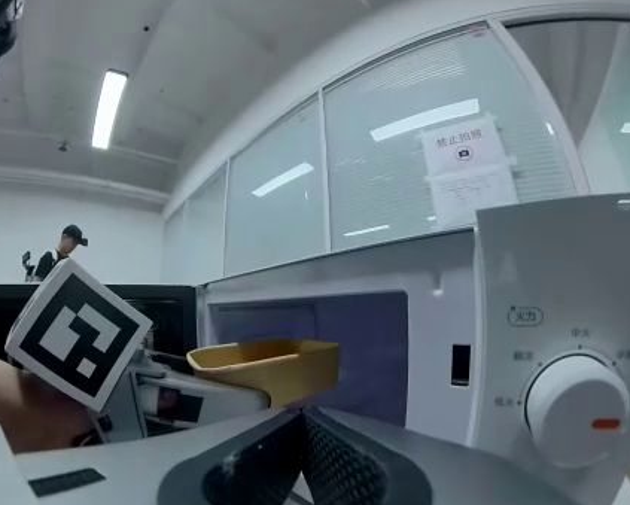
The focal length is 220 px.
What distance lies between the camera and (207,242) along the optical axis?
2043mm

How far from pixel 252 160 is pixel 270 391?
1864 mm

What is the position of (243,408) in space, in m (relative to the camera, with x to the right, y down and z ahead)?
(-0.055, 0.118, 0.141)

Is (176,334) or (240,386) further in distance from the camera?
(176,334)

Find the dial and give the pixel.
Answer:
[577,411]

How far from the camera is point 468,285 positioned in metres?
0.10

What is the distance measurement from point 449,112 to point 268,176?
3.752 ft

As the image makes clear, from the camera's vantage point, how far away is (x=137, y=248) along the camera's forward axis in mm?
2899

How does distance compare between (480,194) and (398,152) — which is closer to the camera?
(480,194)

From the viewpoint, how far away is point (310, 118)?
1.40 m

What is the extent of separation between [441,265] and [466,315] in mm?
29

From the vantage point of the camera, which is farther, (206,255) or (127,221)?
(127,221)

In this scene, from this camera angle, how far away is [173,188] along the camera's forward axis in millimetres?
3110

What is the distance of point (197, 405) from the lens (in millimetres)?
123

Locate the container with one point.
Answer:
(265, 361)

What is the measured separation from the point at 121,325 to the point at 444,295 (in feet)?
0.61

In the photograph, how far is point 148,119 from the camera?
254.8 centimetres

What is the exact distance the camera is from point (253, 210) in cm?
161.0

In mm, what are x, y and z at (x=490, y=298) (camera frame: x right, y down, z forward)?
(70, 16, 76)
